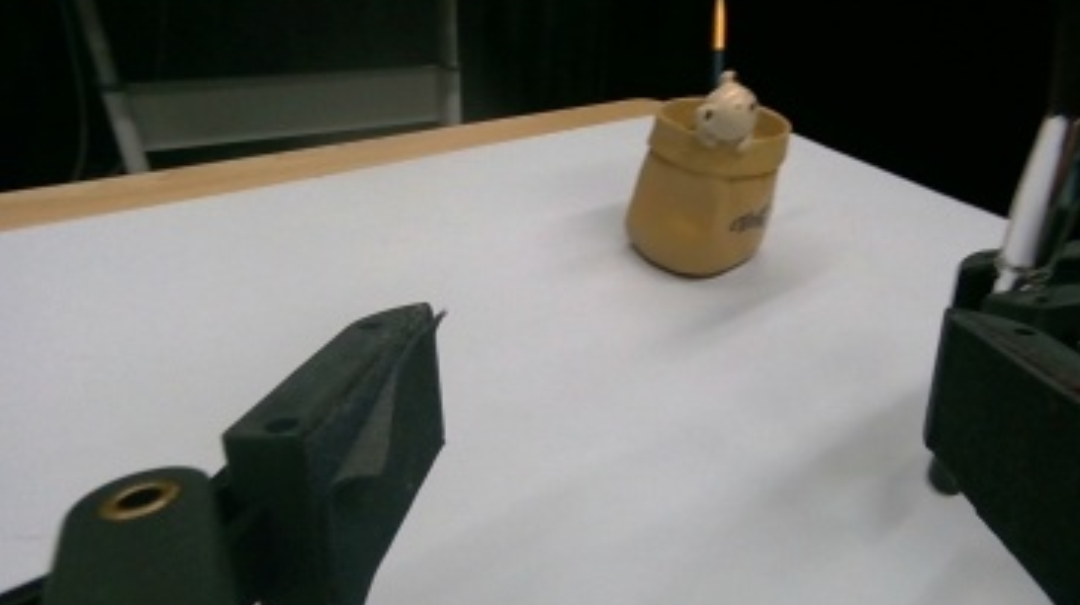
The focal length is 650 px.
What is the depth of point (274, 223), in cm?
35.5
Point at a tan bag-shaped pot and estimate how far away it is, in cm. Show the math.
Pixel: (698, 212)
Edge pixels: (643, 168), (768, 204)
Apparent size = √((768 - 643)² + (204 - 168)²) = 130 px
Physical size ≈ 7.0 cm
Depth = focal length × physical size / apparent size = 650 × 7.0 / 130 = 35.0 cm
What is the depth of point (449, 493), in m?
0.22
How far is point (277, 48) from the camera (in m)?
1.55
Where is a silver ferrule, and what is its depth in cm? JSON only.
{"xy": [1048, 209], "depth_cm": 15.7}
